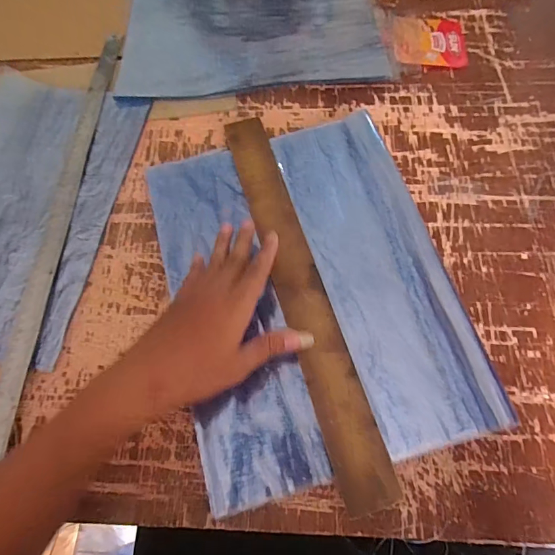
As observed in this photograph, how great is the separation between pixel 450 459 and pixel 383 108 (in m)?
0.416

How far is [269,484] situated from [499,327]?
0.862 feet

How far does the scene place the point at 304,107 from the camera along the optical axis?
519mm

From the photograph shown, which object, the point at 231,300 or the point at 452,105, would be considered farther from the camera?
the point at 452,105

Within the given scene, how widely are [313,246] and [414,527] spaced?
26.6cm

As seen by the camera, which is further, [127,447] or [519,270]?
[519,270]

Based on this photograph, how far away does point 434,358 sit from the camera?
361 millimetres

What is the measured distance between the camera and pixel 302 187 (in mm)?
448

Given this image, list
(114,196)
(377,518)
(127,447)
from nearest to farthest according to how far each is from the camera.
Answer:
1. (377,518)
2. (127,447)
3. (114,196)

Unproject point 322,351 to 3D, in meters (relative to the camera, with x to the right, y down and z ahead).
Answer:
(0.042, 0.070, 0.368)

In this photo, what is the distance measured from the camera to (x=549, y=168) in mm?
461

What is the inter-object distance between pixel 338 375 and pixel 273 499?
118mm

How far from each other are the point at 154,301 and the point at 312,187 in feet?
0.708

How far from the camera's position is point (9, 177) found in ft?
1.559

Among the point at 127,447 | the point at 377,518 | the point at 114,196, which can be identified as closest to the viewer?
the point at 377,518

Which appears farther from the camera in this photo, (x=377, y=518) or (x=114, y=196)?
(x=114, y=196)

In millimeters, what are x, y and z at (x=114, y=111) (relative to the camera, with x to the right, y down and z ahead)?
(-216, -220, 516)

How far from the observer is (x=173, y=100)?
52.5cm

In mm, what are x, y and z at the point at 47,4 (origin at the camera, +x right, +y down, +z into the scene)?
(-373, -442, 631)

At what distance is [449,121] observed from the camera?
19.55 inches

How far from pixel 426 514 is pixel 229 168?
39.9cm

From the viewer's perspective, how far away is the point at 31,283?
41.3 centimetres

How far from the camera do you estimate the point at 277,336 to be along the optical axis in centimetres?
33.5
